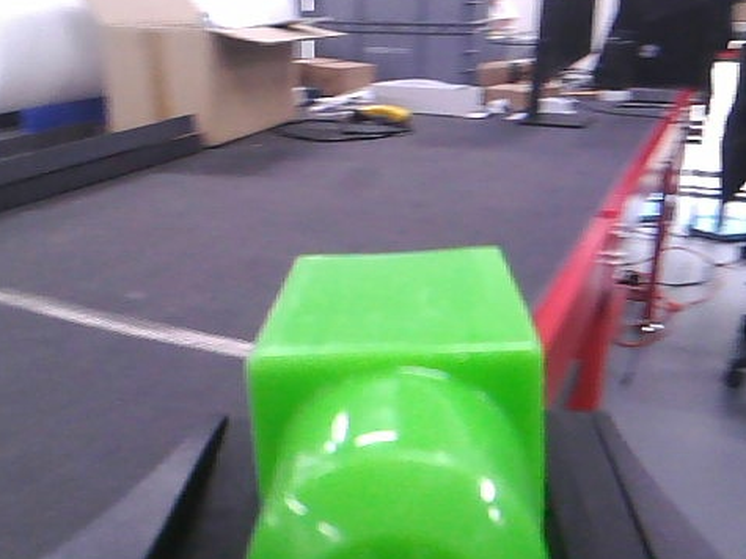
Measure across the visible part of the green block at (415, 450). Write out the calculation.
Real span ≈ 3.5 cm
Opposite edges: (255, 450), (544, 450)
Span in pixels = 544 − 255 = 289 px
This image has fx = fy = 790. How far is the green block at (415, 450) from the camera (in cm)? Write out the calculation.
Distance = focal length × real span / span in pixels = 790 × 3.5 / 289 = 9.6 cm
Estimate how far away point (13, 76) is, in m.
1.716
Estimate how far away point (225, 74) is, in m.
1.677
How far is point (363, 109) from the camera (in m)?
2.020
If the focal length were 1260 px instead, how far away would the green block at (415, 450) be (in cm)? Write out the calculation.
Distance = focal length × real span / span in pixels = 1260 × 3.5 / 289 = 15.3 cm
